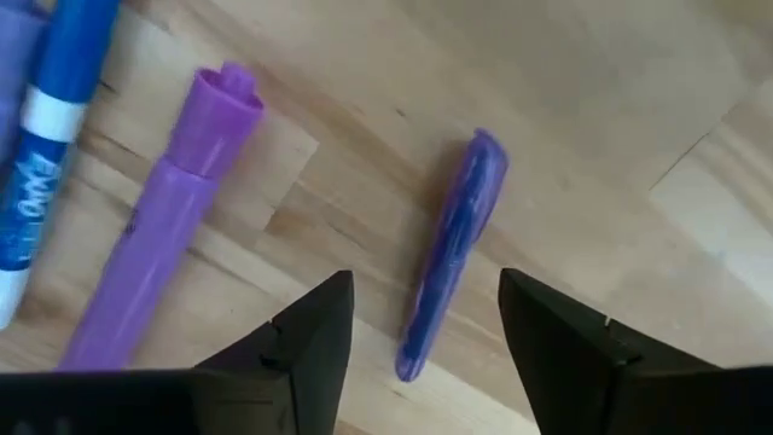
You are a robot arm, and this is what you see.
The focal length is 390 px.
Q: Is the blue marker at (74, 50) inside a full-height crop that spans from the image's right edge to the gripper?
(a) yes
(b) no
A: b
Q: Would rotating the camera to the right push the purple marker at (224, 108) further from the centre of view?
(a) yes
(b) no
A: a
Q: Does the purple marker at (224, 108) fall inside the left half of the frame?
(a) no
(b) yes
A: b
